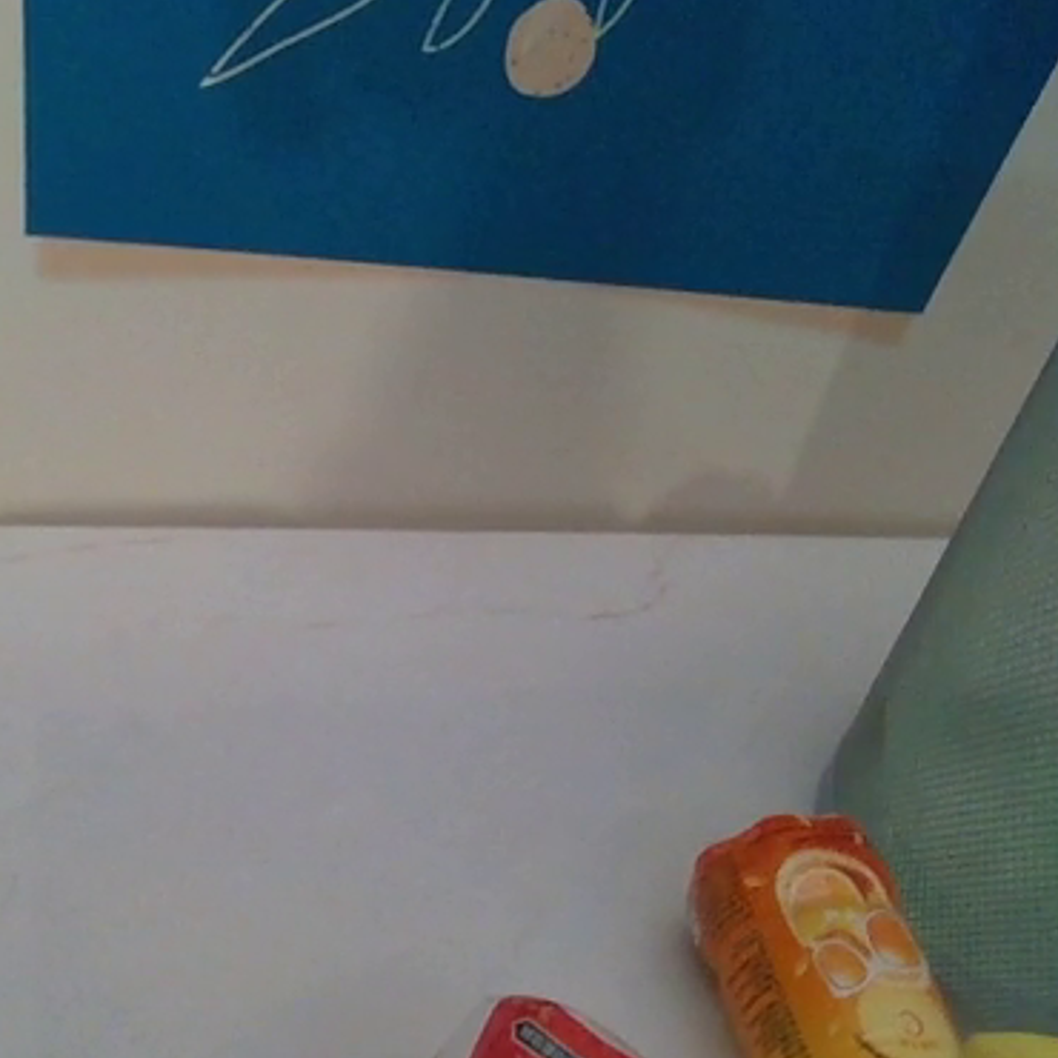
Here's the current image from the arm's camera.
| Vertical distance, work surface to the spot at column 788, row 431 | 6.0 centimeters |
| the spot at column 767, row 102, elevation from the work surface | 20.8 centimeters |
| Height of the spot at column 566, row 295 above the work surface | 12.0 centimeters |
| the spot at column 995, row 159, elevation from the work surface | 19.9 centimeters |
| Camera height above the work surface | 30.0 centimeters |
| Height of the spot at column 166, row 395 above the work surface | 6.3 centimeters |
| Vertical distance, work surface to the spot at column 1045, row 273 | 15.3 centimeters |
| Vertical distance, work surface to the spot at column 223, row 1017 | 0.0 centimeters |
